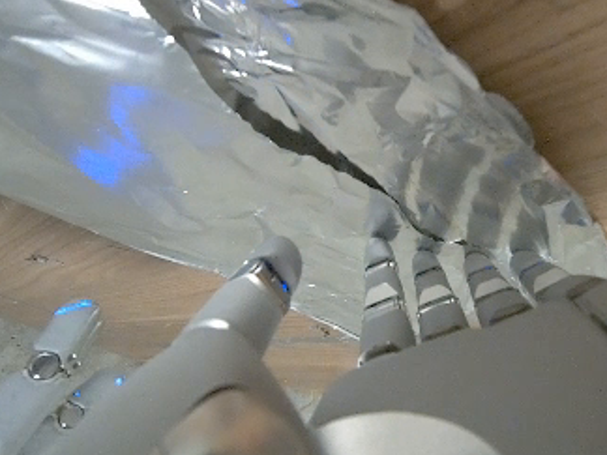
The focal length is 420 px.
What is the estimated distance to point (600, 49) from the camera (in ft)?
0.305

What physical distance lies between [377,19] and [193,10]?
5.1 cm

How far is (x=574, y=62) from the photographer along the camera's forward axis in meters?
0.098

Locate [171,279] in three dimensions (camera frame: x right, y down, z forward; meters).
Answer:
(-0.101, 0.039, 0.367)

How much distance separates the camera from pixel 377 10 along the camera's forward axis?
0.343 ft

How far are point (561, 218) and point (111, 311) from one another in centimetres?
51.5

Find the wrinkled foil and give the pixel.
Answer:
(81, 83)

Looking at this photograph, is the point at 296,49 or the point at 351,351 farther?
the point at 351,351

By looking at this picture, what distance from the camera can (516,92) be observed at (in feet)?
0.367

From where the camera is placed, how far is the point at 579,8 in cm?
8.7

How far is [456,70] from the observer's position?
0.354 ft

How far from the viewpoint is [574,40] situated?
0.307ft

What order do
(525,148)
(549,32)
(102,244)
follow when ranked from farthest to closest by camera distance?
(102,244) > (525,148) > (549,32)

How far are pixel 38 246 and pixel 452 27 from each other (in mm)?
373

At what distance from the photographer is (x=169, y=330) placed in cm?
55.0

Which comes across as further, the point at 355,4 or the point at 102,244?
the point at 102,244

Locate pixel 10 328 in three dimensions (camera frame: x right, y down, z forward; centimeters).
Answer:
(-46.2, 15.2, 79.9)
